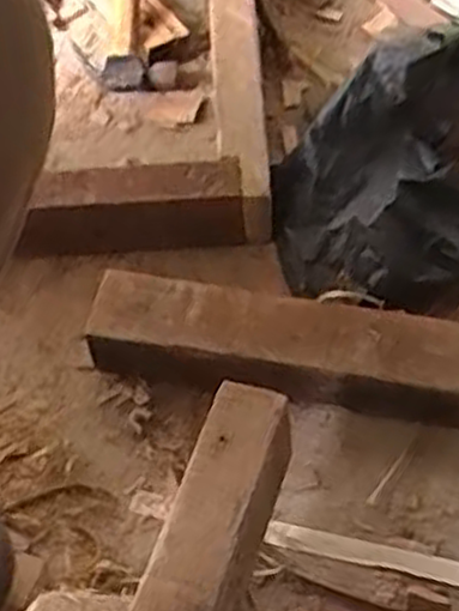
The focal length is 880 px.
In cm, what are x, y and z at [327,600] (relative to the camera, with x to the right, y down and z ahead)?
(6.3, 19.2, 55.4)

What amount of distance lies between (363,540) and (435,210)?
0.874 ft

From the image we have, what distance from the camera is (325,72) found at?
862 millimetres

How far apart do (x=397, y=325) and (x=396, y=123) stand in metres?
0.195

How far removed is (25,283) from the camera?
2.425ft

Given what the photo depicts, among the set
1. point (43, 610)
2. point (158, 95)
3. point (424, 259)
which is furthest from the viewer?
point (158, 95)

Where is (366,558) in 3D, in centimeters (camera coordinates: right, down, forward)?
(9.2, 17.1, 57.6)

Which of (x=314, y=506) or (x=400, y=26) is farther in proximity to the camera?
(x=400, y=26)

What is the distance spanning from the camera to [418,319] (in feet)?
2.101

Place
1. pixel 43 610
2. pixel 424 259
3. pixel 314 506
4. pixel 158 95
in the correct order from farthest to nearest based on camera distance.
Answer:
1. pixel 158 95
2. pixel 424 259
3. pixel 314 506
4. pixel 43 610

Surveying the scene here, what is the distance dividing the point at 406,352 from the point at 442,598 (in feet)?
0.564

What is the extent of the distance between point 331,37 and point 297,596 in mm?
590

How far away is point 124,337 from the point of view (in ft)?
2.123

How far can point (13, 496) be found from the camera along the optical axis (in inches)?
24.09

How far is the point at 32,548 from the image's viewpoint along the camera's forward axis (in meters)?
0.590

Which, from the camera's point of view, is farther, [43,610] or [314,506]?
[314,506]

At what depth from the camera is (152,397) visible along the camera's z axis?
0.665m

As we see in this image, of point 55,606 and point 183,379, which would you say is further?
point 183,379

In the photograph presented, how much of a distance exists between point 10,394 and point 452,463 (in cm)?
32.6

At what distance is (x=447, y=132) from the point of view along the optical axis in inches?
30.21

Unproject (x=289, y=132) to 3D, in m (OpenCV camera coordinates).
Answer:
(0.056, -0.156, 0.840)

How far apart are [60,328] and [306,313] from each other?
7.55 inches

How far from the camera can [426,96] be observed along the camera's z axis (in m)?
0.751
